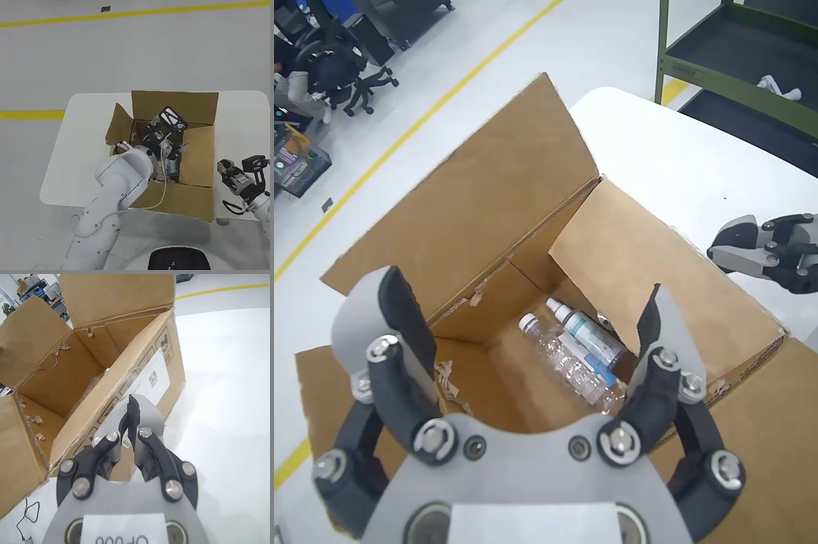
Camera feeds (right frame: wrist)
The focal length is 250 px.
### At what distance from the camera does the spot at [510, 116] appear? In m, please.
0.225m

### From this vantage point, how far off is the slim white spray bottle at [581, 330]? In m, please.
0.357m

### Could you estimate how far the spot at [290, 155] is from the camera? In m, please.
1.794m

